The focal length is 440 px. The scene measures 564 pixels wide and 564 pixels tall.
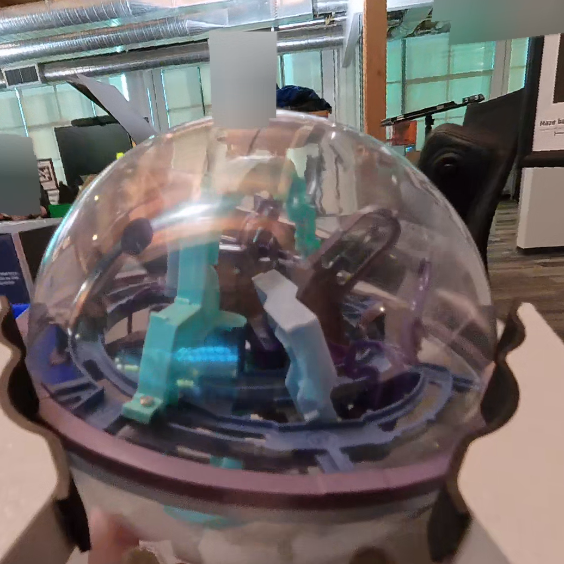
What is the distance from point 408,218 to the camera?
133 mm

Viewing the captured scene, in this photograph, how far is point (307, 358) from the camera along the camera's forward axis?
10.7cm

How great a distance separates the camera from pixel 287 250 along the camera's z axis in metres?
0.12

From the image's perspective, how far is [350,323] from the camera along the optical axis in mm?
116

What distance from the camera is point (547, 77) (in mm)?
716

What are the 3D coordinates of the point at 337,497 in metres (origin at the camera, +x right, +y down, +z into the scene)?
(0.012, 0.047, 0.090)

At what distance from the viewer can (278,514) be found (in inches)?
3.54

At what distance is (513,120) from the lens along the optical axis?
1154 mm

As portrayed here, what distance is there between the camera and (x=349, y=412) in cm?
10.5

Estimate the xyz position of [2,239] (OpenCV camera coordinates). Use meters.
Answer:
(-0.346, -0.047, 0.532)

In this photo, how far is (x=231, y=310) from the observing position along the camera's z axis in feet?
0.37

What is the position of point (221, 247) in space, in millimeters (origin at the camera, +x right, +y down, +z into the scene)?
(-17, -8, 118)
